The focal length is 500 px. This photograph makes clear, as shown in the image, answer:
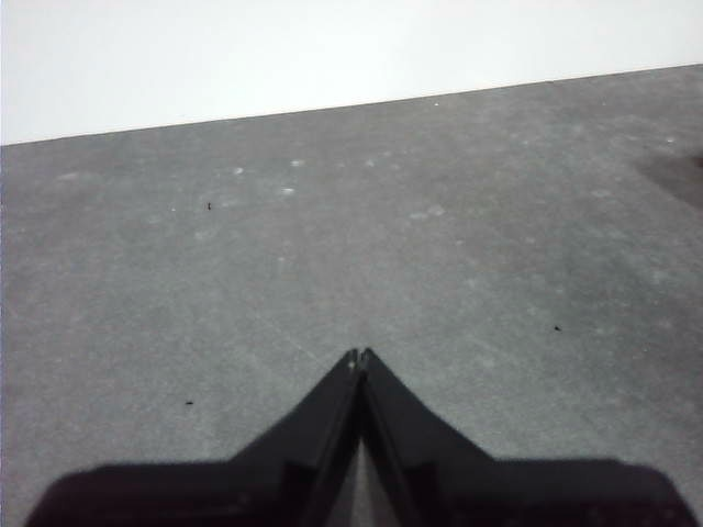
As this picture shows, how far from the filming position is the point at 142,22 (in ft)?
2.032

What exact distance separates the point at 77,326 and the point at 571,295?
1.083 ft

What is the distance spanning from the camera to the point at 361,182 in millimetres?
506

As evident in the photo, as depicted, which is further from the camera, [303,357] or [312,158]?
[312,158]

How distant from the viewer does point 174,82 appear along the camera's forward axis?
2.195ft

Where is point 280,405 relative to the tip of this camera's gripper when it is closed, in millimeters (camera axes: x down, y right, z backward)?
(49, -42, -136)

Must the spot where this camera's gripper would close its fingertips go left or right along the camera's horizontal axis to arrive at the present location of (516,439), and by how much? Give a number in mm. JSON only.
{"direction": "right", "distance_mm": 76}

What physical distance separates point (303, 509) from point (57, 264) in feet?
1.340

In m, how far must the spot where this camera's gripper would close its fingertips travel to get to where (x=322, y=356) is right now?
0.169

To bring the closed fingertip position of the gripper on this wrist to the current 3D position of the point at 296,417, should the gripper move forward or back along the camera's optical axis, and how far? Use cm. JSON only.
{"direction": "back", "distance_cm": 3.9}

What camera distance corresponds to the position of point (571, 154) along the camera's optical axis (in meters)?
0.537

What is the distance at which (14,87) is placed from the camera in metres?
0.630

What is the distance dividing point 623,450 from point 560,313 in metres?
0.102

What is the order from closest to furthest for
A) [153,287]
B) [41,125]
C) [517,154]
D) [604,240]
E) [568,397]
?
[568,397] → [153,287] → [604,240] → [517,154] → [41,125]

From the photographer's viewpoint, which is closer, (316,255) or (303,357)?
(303,357)

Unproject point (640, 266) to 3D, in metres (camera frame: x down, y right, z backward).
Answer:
(0.001, 0.202, -0.360)

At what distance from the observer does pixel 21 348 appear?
0.318 meters

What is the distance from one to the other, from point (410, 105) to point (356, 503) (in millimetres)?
596

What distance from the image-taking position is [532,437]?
0.803 feet

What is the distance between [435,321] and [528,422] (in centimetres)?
8.9

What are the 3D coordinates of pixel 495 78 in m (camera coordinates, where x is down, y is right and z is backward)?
(-0.286, 0.208, -0.768)

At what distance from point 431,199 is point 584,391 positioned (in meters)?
0.244

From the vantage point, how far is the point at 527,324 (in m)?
0.314

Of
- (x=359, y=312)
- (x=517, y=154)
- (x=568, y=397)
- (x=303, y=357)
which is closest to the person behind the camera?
(x=568, y=397)

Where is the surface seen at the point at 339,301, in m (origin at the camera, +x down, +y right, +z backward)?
(0.025, -0.014, -0.342)

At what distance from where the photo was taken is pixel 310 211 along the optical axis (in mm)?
457

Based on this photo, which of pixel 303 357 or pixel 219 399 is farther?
pixel 303 357
